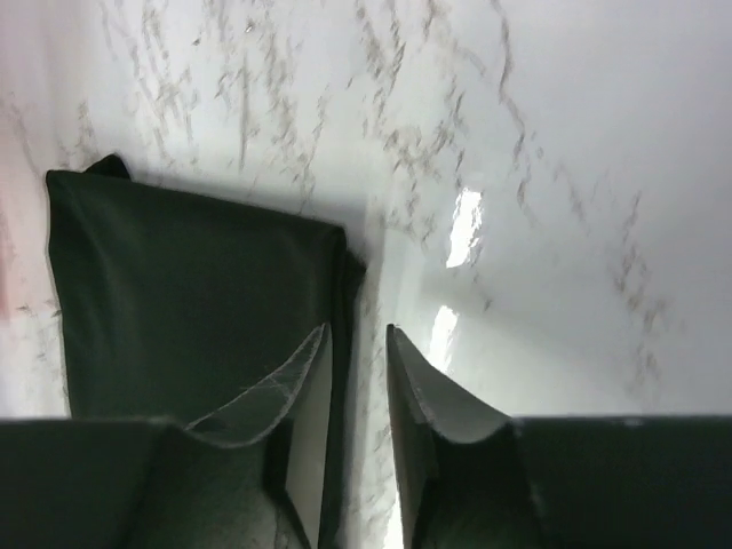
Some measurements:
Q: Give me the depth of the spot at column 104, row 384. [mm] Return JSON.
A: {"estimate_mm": 290}
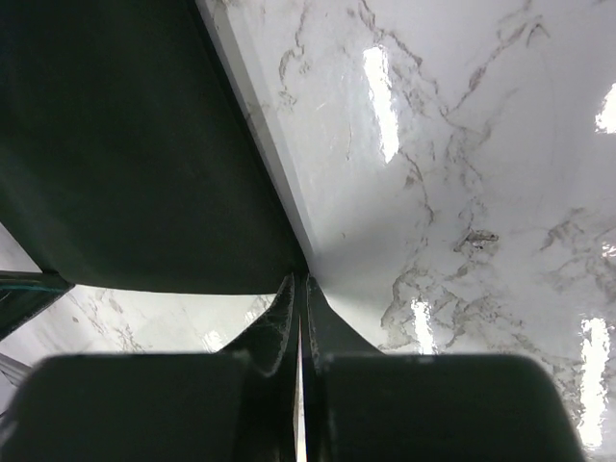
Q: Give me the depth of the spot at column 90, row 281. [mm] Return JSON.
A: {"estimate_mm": 252}
